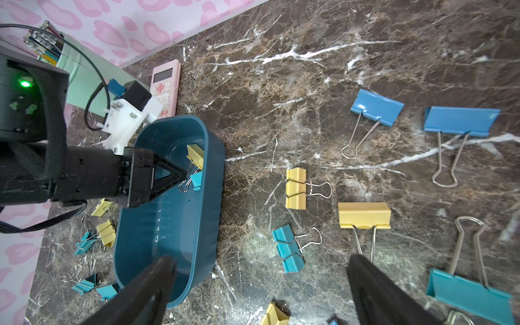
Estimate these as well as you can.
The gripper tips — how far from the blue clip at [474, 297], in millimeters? About 216mm
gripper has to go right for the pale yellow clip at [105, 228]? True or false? False
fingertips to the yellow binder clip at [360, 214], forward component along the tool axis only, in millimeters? About 96mm
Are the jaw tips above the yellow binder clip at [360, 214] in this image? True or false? False
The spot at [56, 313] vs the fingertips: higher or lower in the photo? Lower
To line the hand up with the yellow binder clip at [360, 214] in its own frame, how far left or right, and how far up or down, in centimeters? Right by 11.3cm; down by 5.1cm
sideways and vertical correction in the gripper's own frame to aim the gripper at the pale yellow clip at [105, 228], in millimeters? Left by 328mm; down by 203mm
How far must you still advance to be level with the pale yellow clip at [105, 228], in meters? About 0.225m
